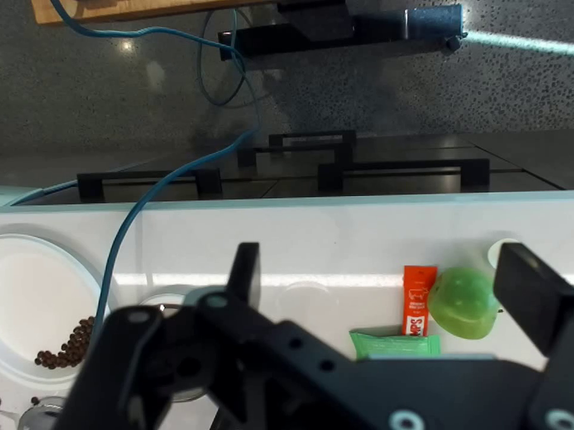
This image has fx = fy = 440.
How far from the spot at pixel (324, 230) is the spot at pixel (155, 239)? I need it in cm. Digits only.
20.3
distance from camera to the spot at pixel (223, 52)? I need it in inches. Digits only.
48.5
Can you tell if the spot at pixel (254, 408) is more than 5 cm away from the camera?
yes
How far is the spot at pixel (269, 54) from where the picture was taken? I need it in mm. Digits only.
1197
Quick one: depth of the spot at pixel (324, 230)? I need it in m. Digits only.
0.483
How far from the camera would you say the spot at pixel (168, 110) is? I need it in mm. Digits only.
1341
